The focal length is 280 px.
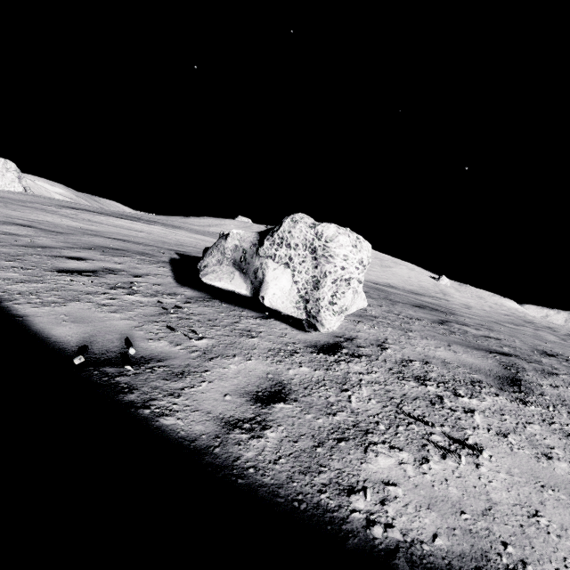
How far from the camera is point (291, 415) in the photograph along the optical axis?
1.93m

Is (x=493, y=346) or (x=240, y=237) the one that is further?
(x=493, y=346)

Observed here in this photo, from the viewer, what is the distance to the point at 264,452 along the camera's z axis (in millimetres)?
1560

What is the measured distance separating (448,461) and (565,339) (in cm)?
3470

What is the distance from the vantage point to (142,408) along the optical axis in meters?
1.71

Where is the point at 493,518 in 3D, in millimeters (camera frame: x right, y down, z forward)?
(1051, 1176, 1434)

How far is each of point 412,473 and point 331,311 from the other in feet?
5.79

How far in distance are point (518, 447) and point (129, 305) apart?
13.4 ft

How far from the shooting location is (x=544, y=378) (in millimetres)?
3797

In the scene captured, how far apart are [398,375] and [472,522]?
1603 mm

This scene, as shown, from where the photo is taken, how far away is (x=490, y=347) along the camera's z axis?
520cm

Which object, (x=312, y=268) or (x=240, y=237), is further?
(x=240, y=237)

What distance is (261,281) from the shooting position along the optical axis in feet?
10.7

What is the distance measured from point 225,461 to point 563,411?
3441mm

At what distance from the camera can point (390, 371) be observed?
3002 millimetres

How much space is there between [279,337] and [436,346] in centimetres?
259

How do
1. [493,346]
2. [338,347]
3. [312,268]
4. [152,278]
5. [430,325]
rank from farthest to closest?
[430,325], [493,346], [152,278], [338,347], [312,268]

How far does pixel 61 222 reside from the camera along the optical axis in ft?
38.5

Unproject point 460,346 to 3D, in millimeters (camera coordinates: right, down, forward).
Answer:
(2797, 989, 4555)

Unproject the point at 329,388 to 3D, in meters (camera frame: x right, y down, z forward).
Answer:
(0.37, 0.87, 2.39)

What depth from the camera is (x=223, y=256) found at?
12.8 feet

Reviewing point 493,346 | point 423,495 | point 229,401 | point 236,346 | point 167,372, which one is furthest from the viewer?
point 493,346
